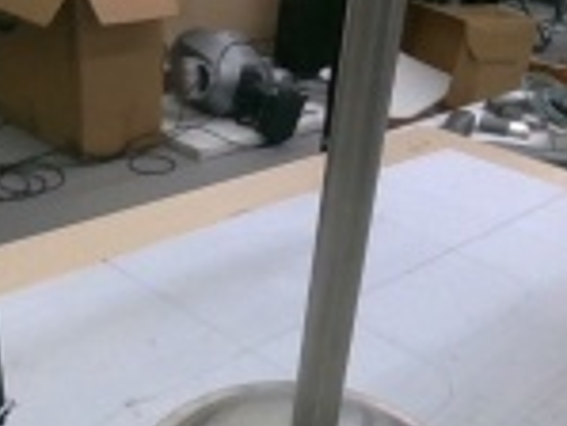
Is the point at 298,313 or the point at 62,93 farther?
the point at 62,93

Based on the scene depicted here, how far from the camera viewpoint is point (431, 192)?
714 mm

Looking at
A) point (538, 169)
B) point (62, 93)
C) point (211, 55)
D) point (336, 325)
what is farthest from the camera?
point (211, 55)

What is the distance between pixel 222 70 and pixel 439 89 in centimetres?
83.3

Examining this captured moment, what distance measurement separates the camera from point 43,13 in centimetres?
225.7

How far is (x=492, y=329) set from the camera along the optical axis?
503 mm

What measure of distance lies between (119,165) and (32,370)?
2080 mm

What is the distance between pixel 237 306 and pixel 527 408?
6.90 inches

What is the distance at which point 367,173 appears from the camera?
0.293 metres

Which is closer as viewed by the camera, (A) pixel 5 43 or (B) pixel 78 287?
(B) pixel 78 287

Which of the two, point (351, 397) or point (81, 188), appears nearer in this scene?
point (351, 397)

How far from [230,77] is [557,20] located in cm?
225.3

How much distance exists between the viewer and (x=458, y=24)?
3.105 m

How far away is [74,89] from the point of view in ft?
7.827

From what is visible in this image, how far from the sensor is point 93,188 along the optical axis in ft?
7.431

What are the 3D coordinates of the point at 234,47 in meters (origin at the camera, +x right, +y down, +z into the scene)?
(-0.168, -0.567, 2.835)

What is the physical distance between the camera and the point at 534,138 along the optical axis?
7.030ft

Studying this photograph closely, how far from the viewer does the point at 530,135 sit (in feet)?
7.161

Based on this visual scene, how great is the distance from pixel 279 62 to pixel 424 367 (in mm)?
3116

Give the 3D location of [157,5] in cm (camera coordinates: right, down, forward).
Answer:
(-36.5, -60.5, 241.6)

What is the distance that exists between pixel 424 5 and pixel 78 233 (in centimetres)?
287.5

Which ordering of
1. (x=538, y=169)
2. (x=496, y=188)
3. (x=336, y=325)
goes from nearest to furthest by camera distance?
1. (x=336, y=325)
2. (x=496, y=188)
3. (x=538, y=169)

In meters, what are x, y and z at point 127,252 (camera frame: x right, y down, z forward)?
(-0.103, 0.026, 0.547)
